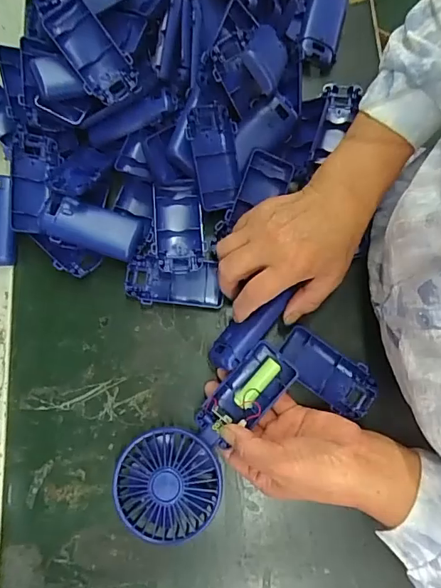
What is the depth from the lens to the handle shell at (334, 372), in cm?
42.2
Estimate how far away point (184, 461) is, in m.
0.368
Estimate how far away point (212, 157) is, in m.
0.417
